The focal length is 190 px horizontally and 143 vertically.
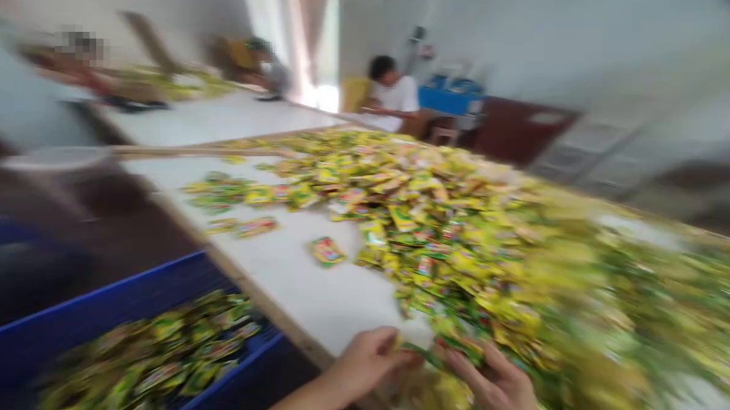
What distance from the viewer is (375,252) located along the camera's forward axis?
45.7 centimetres

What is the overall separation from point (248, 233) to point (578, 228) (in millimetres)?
924

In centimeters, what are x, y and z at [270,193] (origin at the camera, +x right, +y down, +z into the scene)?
(-28.2, -4.7, 60.5)

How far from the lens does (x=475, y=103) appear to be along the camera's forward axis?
2.523 metres

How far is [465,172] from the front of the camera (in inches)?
20.01

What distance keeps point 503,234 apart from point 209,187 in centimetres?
85.0

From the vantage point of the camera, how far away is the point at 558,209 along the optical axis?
22.46 inches

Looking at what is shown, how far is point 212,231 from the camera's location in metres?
0.553

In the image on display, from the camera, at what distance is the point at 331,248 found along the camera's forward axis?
19.60 inches

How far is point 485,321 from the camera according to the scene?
0.366m

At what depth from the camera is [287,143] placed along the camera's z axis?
38.76 inches

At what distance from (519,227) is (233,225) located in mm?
732

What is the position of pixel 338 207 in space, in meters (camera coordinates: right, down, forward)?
(-0.075, 0.010, 0.568)

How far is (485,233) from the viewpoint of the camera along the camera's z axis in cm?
42.7

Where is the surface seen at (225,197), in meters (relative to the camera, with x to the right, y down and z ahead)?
(-0.427, -0.031, 0.633)

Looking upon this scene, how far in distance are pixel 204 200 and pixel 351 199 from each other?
43.6 centimetres
